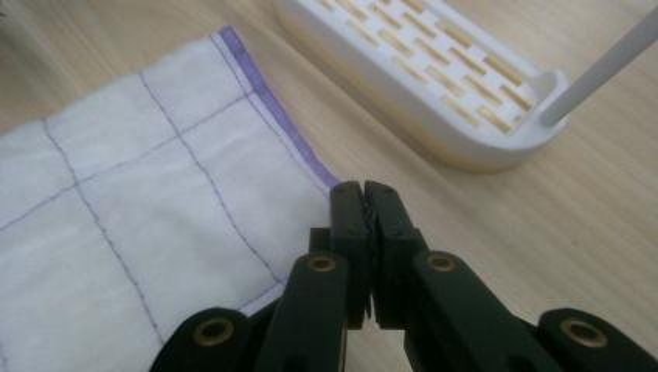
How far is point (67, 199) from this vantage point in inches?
5.80

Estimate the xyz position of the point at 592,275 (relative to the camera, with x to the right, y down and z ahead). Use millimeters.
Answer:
(115, 39, 146)

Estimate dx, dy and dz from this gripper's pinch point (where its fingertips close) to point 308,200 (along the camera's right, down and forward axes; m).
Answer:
(-0.018, 0.000, 0.040)

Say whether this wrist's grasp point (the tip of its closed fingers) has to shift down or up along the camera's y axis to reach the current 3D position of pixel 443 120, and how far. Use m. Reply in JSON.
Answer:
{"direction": "up", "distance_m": 0.034}

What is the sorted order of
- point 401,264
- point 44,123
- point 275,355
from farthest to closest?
point 44,123
point 401,264
point 275,355

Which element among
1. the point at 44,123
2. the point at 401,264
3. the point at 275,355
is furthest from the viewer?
the point at 44,123

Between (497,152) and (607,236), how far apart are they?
0.069m

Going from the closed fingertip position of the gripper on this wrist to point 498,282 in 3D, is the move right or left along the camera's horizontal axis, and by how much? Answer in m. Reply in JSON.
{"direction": "right", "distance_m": 0.064}

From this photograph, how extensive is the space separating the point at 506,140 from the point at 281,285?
0.110 m

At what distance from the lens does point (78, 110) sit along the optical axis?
0.163 m

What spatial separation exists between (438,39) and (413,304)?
0.148m

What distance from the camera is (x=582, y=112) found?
0.576ft

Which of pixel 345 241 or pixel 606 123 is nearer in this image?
pixel 345 241

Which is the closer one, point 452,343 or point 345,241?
point 452,343

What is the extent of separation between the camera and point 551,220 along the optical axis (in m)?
0.154

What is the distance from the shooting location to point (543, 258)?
14.7 cm

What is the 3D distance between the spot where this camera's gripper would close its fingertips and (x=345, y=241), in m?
0.036

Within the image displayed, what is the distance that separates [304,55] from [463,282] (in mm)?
152

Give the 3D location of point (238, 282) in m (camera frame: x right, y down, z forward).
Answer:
(-0.037, 0.040, 0.138)

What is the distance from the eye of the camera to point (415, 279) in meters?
0.068

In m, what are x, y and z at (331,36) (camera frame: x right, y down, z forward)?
(0.001, -0.071, 0.160)

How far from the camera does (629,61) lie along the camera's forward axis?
10.6 cm

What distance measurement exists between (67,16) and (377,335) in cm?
22.8

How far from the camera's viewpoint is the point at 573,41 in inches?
7.59

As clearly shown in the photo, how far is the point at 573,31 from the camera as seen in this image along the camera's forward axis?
195mm

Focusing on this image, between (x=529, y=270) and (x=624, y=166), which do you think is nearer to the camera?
(x=529, y=270)

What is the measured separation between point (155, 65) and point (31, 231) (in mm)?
95
